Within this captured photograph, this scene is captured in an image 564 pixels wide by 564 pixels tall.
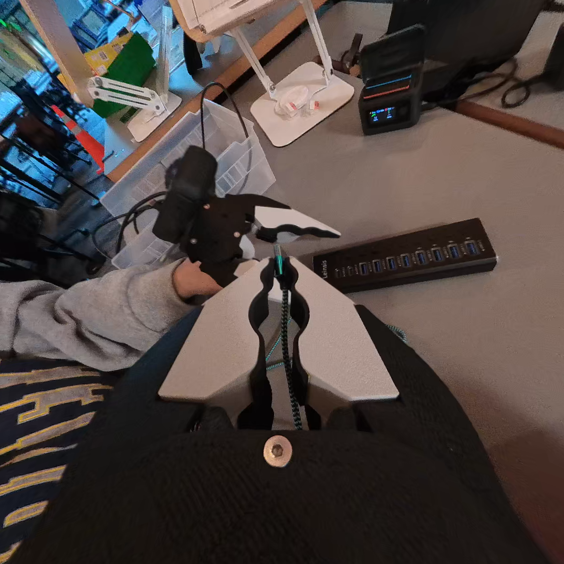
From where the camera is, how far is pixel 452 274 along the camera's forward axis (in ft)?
0.770

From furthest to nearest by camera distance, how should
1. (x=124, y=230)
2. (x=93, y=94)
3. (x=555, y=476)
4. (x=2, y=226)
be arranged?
1. (x=2, y=226)
2. (x=93, y=94)
3. (x=124, y=230)
4. (x=555, y=476)

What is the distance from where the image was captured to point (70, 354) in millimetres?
303

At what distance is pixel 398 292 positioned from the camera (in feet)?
0.849

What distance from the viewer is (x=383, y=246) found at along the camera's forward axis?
262 millimetres

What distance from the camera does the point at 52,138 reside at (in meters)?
3.350

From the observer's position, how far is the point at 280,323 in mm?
305

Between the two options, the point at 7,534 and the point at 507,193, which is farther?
the point at 507,193

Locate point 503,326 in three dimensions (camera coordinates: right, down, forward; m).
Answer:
(0.188, 0.037, 0.210)

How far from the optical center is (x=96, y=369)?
1.042 feet

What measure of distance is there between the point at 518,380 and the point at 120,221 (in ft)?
2.103

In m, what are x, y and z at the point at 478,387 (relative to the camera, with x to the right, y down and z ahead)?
(0.159, 0.085, 0.201)

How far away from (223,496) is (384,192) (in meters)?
0.345

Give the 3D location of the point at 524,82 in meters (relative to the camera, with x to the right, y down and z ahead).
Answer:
(0.281, -0.231, 0.285)

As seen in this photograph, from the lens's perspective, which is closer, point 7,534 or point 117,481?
point 117,481

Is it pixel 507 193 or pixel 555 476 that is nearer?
pixel 555 476

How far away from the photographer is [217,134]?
0.500 metres

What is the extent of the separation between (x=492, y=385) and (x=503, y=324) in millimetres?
52

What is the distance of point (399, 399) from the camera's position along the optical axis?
0.210ft

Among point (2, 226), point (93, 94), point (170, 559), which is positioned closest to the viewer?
point (170, 559)

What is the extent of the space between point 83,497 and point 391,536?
2.20 inches

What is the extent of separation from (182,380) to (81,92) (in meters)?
0.762
